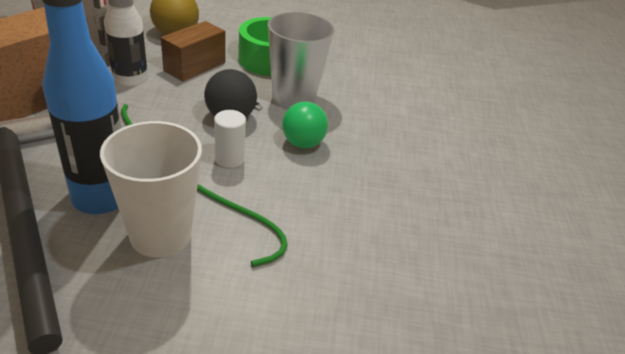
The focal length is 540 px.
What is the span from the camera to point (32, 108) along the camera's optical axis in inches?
25.93

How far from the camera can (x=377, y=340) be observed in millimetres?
472

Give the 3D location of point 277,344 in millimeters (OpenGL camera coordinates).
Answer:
(-30, -143, -459)

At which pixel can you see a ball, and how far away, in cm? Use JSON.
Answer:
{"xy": [231, 92], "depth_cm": 65.0}

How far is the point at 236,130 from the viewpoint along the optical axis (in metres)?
0.594

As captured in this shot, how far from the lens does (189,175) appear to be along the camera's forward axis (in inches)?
18.08

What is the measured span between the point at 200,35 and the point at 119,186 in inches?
14.66

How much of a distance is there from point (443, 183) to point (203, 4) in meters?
0.569

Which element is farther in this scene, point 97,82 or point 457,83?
point 457,83

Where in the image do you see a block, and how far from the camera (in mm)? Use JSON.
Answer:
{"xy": [193, 50], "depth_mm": 744}

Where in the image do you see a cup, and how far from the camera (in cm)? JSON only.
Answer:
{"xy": [297, 57], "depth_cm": 66.9}

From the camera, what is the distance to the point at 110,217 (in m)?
0.547

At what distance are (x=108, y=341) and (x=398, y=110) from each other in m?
0.490

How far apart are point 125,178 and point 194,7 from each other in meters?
0.467

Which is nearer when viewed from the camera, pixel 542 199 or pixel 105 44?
pixel 542 199

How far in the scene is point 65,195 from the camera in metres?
0.565

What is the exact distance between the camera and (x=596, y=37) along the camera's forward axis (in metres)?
1.040

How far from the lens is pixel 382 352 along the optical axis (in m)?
0.463

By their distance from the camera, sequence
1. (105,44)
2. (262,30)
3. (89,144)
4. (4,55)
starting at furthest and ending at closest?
(262,30), (105,44), (4,55), (89,144)

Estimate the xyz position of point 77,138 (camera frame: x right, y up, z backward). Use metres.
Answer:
(-0.213, 0.035, -0.486)
